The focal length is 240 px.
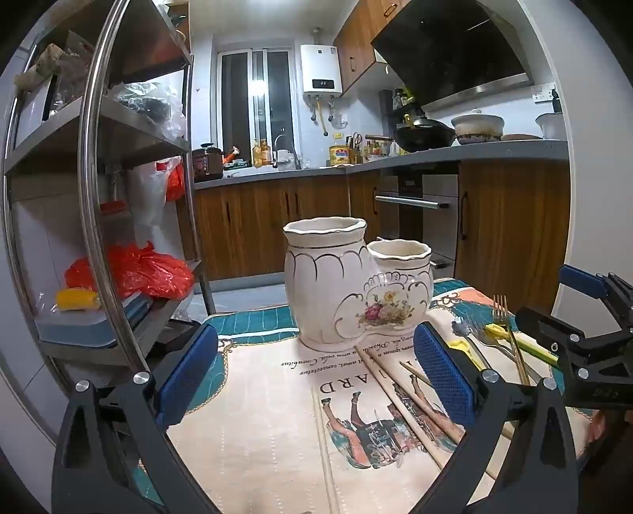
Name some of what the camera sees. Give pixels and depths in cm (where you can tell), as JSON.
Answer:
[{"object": "steel shelf rack", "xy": [90, 197]}, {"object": "white ceramic two-cup utensil holder", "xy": [348, 285], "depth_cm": 22.1}, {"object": "patterned cloth", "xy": [257, 414], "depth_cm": 16.9}]

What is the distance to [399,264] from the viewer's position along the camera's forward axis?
239mm

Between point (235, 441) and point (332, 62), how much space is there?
2484mm

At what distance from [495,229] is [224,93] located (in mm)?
2455

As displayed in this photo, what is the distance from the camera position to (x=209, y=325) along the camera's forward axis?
0.334 feet

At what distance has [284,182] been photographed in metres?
1.560

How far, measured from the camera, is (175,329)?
2.515 feet

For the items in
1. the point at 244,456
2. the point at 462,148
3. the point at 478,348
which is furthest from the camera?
the point at 462,148

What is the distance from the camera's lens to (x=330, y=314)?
0.738 ft

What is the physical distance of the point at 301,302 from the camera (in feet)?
0.761

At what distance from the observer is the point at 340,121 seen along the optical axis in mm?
2001

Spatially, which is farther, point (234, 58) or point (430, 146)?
point (234, 58)

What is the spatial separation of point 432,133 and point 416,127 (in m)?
0.090

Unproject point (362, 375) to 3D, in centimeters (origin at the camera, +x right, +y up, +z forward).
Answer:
(4.7, -11.0, 21.1)

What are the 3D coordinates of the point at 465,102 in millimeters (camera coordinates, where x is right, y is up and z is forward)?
(889, 921, 993)

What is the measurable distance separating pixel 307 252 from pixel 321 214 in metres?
1.483

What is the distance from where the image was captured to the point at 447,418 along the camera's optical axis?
141 millimetres

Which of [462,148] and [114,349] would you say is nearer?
[114,349]
